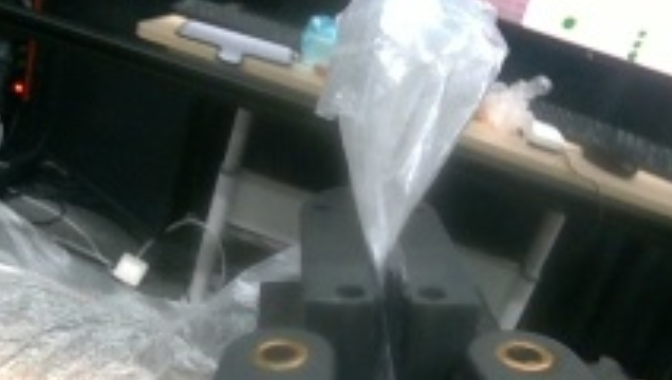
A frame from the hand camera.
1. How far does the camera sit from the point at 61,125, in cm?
Approximately 190.5 cm.
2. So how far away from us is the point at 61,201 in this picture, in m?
Approximately 2.008 m.
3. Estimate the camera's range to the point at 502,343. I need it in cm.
Approximately 7.4 cm.
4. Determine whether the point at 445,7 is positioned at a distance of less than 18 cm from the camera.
Yes.
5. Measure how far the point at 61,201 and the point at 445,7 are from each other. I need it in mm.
Approximately 2079 mm.
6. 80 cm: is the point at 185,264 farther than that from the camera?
Yes.
